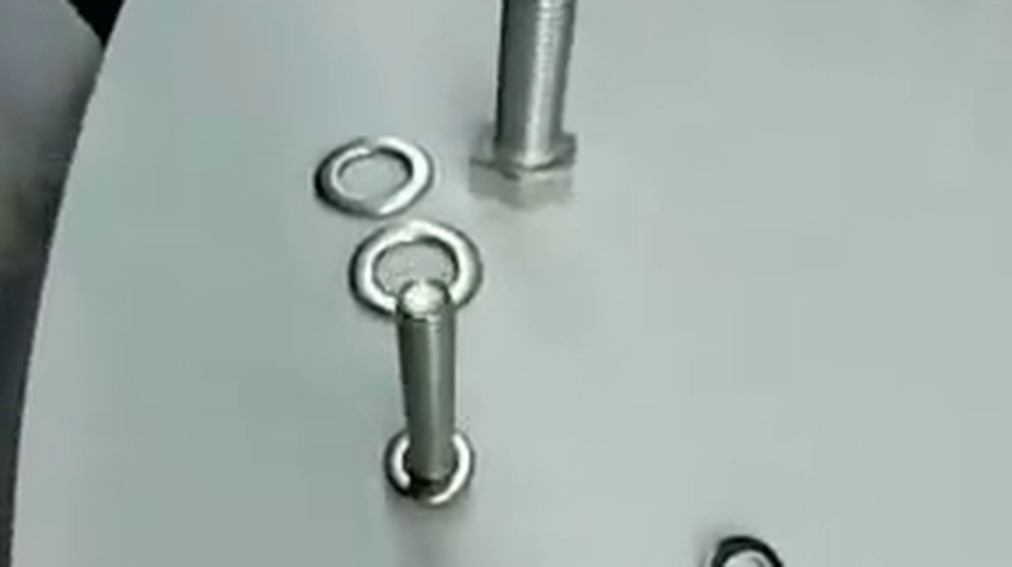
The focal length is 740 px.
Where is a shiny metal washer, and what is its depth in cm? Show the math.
Pixel: (355, 152)
Opposite edges: (316, 178), (432, 178)
Span in the image = 432 - 316 = 116 px
Actual span ~ 3.5 cm
Depth = focal length * actual span / span in the image = 740 * 3.5 / 116 = 22.3 cm
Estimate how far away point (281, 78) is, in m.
0.26
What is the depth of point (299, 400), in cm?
17.6
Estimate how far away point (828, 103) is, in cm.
26.1
